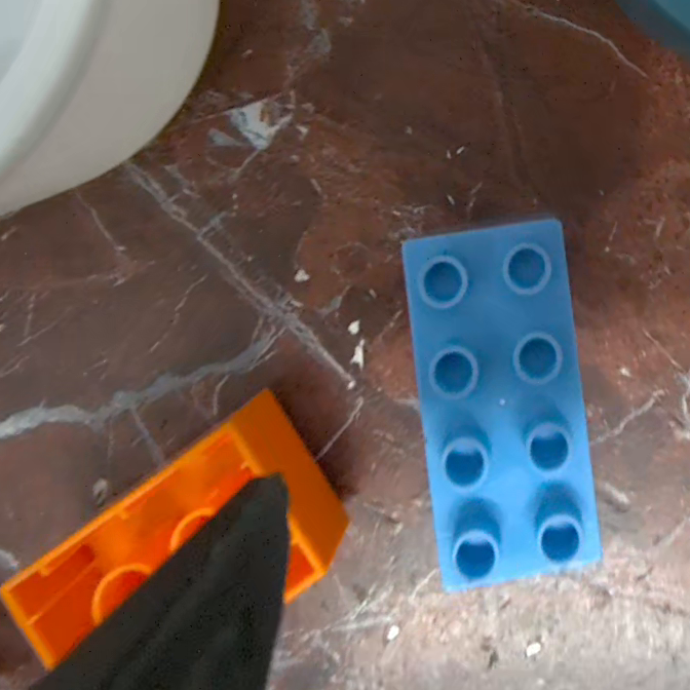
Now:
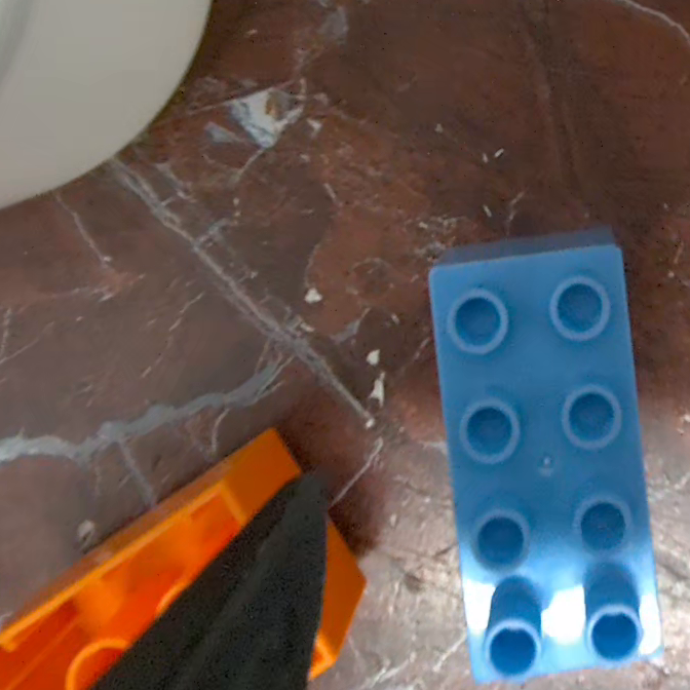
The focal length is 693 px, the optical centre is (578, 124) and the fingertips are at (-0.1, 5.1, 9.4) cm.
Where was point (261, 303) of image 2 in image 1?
[256, 283]
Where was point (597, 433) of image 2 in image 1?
[543, 372]
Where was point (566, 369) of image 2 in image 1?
[516, 319]
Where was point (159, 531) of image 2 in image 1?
[170, 471]
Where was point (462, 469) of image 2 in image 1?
[432, 406]
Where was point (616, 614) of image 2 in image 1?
[562, 524]
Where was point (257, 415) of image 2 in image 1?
[253, 380]
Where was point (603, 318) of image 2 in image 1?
[546, 276]
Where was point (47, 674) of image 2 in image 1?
[74, 601]
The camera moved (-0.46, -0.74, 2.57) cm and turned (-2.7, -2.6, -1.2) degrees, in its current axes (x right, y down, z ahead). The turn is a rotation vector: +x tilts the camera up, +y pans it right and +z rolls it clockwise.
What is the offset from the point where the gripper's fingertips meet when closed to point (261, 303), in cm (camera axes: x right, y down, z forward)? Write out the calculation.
Match in image 1: (256, 283)
Lens distortion: small
With the camera's turn undone = (256, 283) rotated by (2.7, 2.6, 1.2) degrees = (293, 240)
Parallax in y = 240 - 303 = -63 px
Pixels from centre = 240 - 124 = 116 px
Depth = (focal length · move down - pixels from centre · move ahead) / parallax = (693 · (-0.74) - 116 · 2.57) / (-63) = (-512.82 - 298.12) / (-63) = -810.94 / (-63) = 12.9 cm
Right of the camera ≈ -5.9 cm
Down from the camera ≈ 3.1 cm
Offset = (right, down, depth) - fingertips = (-5.9, 3.1, 12.9) - (-0.1, 5.1, 9.4) = (-5.8, -2.0, 3.5) cm
Would closing now pinch that exact spot? no
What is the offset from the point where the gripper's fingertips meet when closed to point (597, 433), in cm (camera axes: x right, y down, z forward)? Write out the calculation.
Match in image 1: (543, 372)
Lens distortion: small
With the camera's turn undone = (543, 372) rotated by (2.7, 2.6, 1.2) degrees = (570, 335)
Parallax in y = 335 - 433 = -98 px
Pixels from centre = 335 - 124 = 211 px
Depth = (focal length · move down - pixels from centre · move ahead) / parallax = (693 · (-0.74) - 211 · 2.57) / (-98) = (-512.82 - 542.27) / (-98) = -1055.09 / (-98) = 10.8 cm
Right of the camera ≈ 0.3 cm
Down from the camera ≈ 4.5 cm
Offset = (right, down, depth) - fingertips = (0.3, 4.5, 10.8) - (-0.1, 5.1, 9.4) = (0.4, -0.6, 1.4) cm
Would closing now pinch that exact spot? maybe
